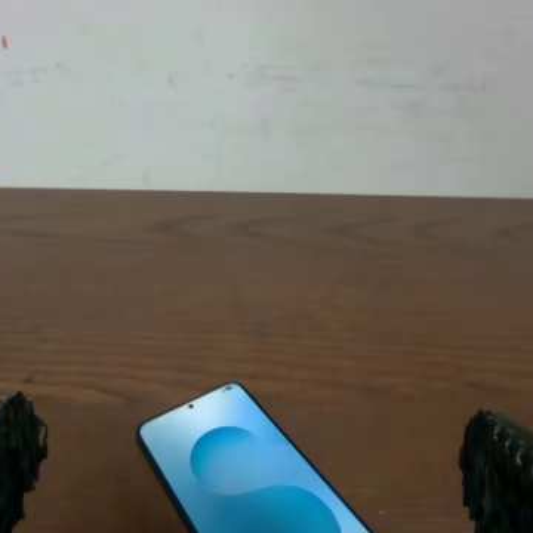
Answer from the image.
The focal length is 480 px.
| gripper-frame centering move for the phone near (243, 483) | left: 0.4 cm / down: 14.9 cm |
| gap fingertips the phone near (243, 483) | 18.7 cm |
